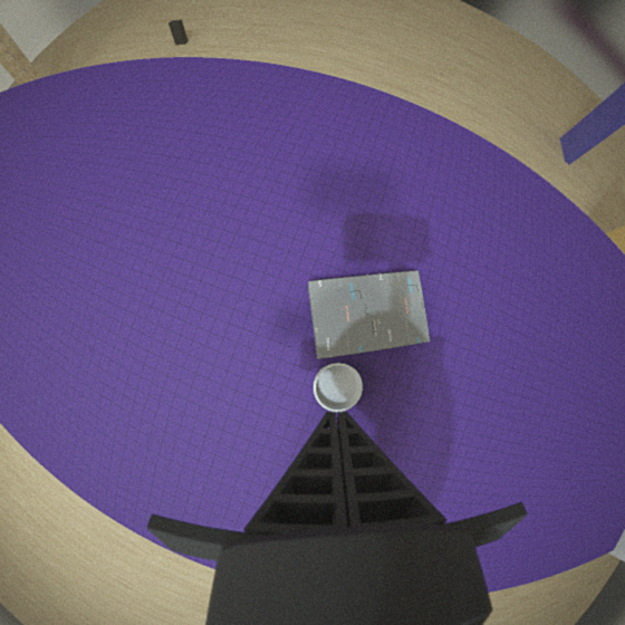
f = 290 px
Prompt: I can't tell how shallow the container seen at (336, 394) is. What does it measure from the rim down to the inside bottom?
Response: 1.1 centimetres.

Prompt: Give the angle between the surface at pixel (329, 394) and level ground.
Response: 0°.

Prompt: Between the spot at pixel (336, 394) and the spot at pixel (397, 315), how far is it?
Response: 8.1 centimetres.

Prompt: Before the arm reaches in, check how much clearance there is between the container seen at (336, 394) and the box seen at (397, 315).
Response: 0.6 centimetres.

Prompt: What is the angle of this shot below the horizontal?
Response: 82°.

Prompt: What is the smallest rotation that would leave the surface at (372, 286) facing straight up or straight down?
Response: 0°.

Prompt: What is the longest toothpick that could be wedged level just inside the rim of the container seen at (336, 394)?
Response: 3.5 centimetres.

